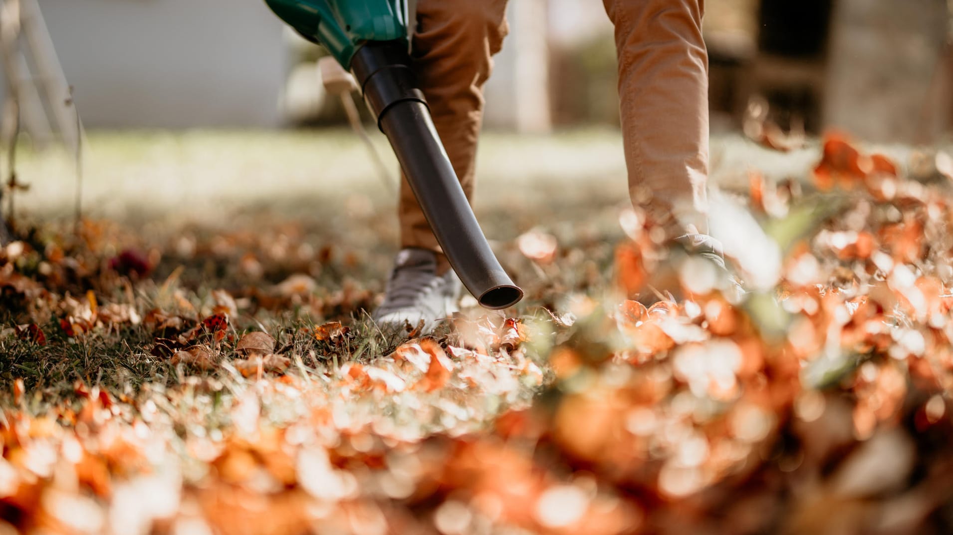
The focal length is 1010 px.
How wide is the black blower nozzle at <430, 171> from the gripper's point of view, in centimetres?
It's about 6.7 centimetres across.

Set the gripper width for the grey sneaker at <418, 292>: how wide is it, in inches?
The grey sneaker at <418, 292>: about 4.6 inches.

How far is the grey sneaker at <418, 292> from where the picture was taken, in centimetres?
Approximately 163.7 centimetres.

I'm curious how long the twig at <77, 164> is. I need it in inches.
Maybe 10.9 inches.

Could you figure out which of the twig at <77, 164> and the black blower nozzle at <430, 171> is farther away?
The more distant is the twig.

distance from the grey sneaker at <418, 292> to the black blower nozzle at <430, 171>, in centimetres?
Straight line: 25.5 centimetres.

